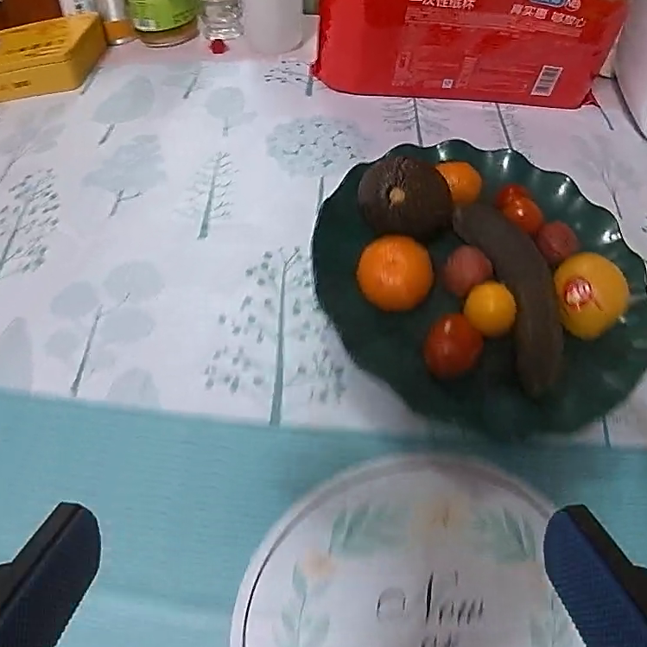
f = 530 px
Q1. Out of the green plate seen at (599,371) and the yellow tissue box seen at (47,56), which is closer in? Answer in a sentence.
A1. Checking the green plate seen at (599,371) against the yellow tissue box seen at (47,56), the one with less depth is the green plate.

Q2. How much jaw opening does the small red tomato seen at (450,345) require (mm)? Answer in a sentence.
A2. The small red tomato seen at (450,345) is approximately 35 mm in width.

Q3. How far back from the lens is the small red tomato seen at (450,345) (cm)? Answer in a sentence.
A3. The range from the camera to the small red tomato seen at (450,345) is 29.4 cm.

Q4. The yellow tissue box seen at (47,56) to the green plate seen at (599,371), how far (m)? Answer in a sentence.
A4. The yellow tissue box seen at (47,56) and the green plate seen at (599,371) are 0.563 m apart.

